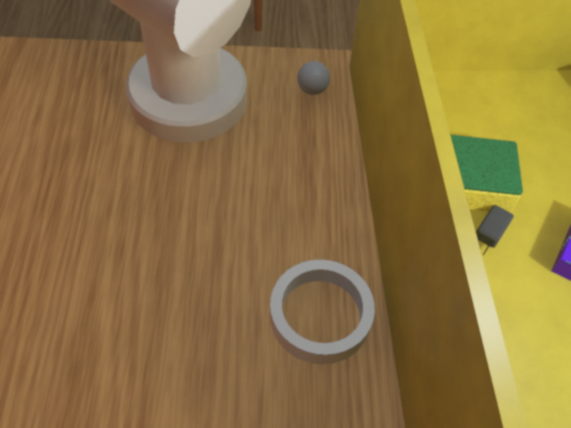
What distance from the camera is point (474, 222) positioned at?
677mm

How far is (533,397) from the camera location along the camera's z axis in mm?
571

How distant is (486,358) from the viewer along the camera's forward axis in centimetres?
36.0

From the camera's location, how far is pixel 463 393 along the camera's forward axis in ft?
1.31

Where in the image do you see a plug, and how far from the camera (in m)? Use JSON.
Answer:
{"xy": [493, 226], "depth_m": 0.653}

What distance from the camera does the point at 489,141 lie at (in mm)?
690

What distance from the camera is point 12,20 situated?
7.177 ft

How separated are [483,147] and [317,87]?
0.20 m

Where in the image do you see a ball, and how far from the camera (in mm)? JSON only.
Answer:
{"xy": [313, 78], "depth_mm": 748}

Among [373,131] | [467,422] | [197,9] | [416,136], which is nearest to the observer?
[467,422]

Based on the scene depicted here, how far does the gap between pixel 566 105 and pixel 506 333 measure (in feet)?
1.09

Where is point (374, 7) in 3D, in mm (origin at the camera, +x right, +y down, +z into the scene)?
(90, -210, 648)

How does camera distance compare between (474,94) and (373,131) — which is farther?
(474,94)

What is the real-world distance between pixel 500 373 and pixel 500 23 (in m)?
0.52

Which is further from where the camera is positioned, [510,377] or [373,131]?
[373,131]

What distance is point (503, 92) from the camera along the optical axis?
791 millimetres

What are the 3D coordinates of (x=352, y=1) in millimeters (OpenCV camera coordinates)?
(245, -774, 2316)

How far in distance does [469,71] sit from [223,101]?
322 millimetres

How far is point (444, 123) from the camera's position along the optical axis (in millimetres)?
461
